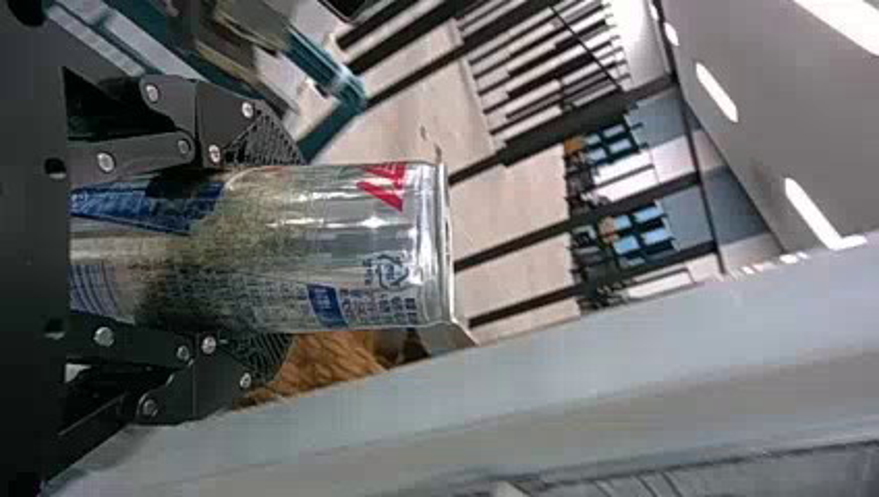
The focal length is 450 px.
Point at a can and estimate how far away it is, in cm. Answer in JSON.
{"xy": [272, 249], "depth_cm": 12.8}
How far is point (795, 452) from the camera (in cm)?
21.7
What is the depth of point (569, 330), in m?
0.210
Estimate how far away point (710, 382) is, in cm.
17.2
